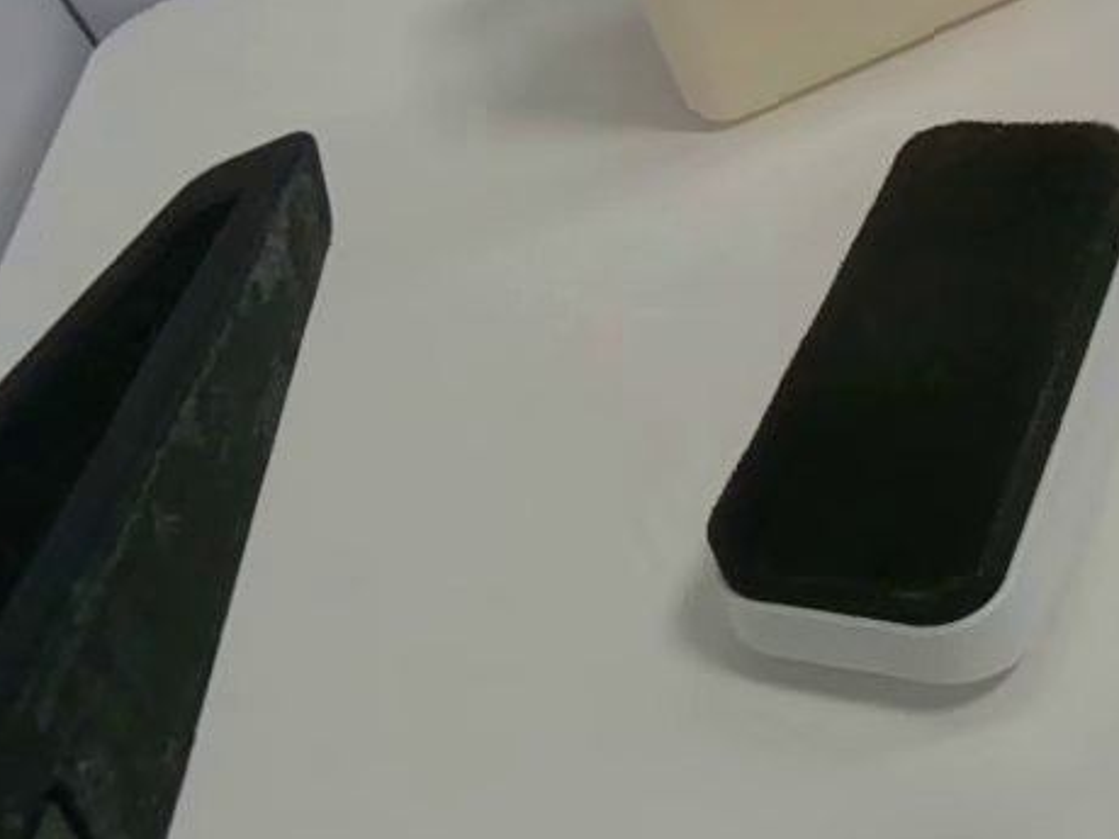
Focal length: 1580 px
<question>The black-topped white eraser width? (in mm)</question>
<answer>63 millimetres or so.</answer>
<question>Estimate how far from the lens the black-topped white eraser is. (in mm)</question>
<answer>That's 274 millimetres.</answer>
